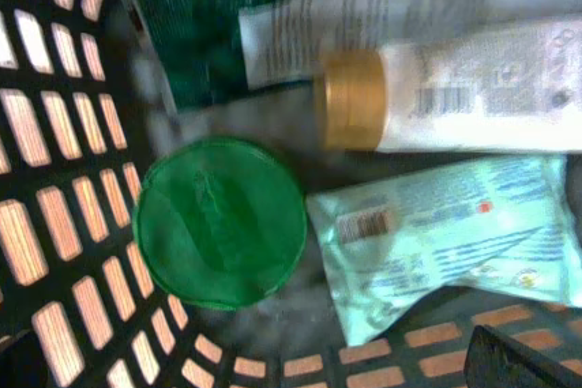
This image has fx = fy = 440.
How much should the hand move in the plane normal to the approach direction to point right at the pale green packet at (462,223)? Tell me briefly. You'd move 10.0 cm right and 3.5 cm down.
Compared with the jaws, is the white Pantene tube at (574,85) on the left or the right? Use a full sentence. To center on the white Pantene tube at (574,85), the arm must translate right.
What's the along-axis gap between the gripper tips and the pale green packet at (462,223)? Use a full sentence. The remaining forward travel before the fingers are even with the pale green packet at (462,223) is 11.8 cm.
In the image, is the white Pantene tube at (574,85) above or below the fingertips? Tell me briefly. In the image, the white Pantene tube at (574,85) is above the fingertips.
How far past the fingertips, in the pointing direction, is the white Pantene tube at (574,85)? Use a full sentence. The gripper's remaining advance to be level with the white Pantene tube at (574,85) is 13.3 cm.
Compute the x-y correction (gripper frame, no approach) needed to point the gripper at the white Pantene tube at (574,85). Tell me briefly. Move the gripper 14.5 cm right and 3.0 cm up.
